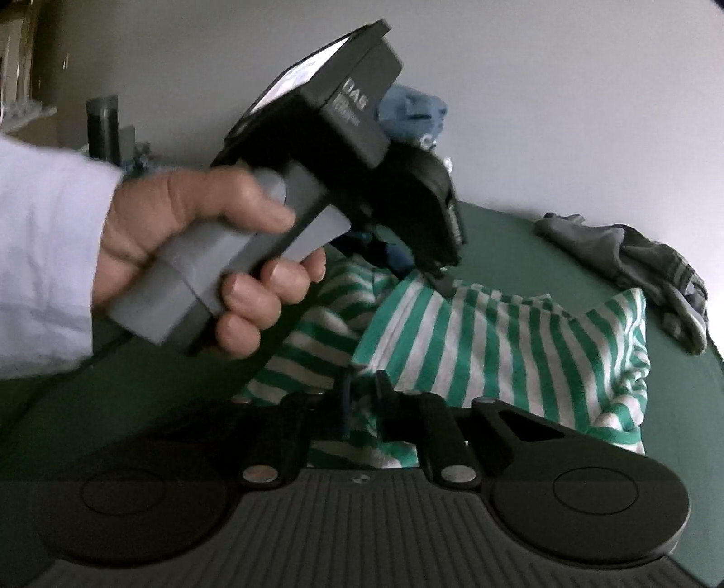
Can you tell how far point column 178, row 261 is from the camera in inches?
4.8 inches

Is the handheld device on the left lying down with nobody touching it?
No, a person's hand is holding it.

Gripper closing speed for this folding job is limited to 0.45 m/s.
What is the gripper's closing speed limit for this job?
0.45 m/s

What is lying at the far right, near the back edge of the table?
A crumpled grey piece of clothing

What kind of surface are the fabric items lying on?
A flat dark green surface

